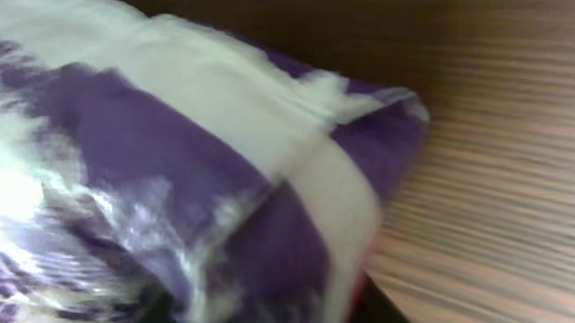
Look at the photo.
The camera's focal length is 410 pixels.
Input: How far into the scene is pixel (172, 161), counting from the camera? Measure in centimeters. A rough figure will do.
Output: Roughly 7 cm.
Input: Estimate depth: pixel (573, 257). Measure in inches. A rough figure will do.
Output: It's about 3 in away.
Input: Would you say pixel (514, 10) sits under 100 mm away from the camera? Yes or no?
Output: yes
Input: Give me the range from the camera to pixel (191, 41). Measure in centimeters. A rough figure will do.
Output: Estimated at 8 cm.
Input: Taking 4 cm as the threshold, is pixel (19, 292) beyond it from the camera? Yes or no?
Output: yes
